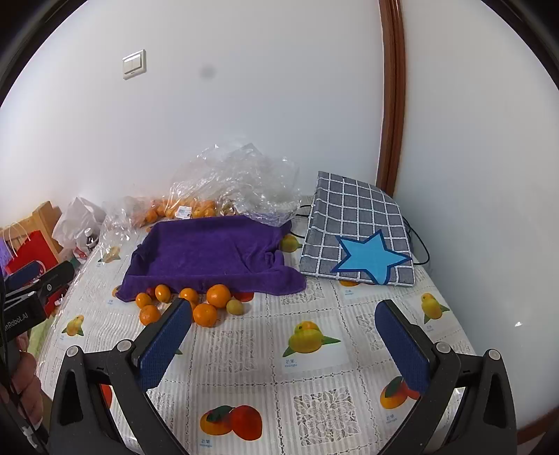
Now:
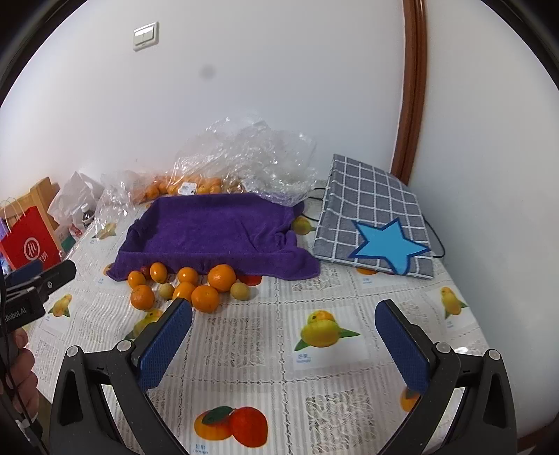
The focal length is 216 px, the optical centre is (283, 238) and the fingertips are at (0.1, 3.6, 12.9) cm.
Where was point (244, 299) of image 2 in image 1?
[239, 313]
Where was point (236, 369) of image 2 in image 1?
[234, 374]
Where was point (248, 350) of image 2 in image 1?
[243, 358]
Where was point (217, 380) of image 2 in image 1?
[218, 384]
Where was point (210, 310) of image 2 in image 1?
[210, 325]
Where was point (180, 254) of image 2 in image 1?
[180, 276]
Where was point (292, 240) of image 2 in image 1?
[280, 259]
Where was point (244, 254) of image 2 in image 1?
[237, 274]
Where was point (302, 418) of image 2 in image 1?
[291, 415]
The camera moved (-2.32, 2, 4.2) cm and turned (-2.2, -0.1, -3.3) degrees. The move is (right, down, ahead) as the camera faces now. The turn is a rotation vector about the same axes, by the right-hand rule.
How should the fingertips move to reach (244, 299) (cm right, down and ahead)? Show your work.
Same point in image 1: (239, 313)
Lens distortion: small
With the camera's turn undone = (239, 313) rotated by (2.2, 0.1, 3.3) degrees = (236, 301)
Disparity in x = 236 - 244 = -8 px, too small to triangulate
Estimated depth ~ 30.2 cm
Right of the camera ~ -5.7 cm
Down from the camera ~ 8.8 cm
From the fingertips = (right, down, depth) - fingertips = (-5.7, 8.8, 30.2) - (0.1, 3.6, 12.9) = (-5.8, 5.2, 17.3) cm
Between the fingers? no
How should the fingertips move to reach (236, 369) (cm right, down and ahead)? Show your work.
Same point in image 1: (234, 374)
Lens distortion: too large to triangulate
Estimated depth ~ 22.1 cm
Right of the camera ~ -5.7 cm
Down from the camera ~ 15.8 cm
From the fingertips = (right, down, depth) - fingertips = (-5.7, 15.8, 22.1) - (0.1, 3.6, 12.9) = (-5.8, 12.2, 9.2) cm
Between the fingers? no
